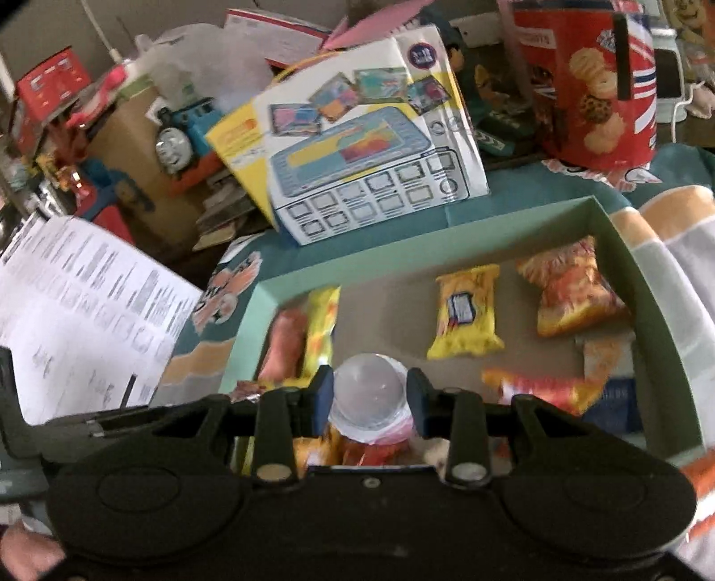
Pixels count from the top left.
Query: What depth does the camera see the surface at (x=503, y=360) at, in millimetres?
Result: 253 millimetres
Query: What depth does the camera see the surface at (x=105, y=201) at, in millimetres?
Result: 467 millimetres
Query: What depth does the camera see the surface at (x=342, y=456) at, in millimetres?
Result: 250 millimetres
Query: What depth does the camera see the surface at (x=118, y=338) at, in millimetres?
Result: 439 millimetres
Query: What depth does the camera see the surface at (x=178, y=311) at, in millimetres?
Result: 546 millimetres
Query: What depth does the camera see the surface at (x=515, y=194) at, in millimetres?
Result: 387 millimetres
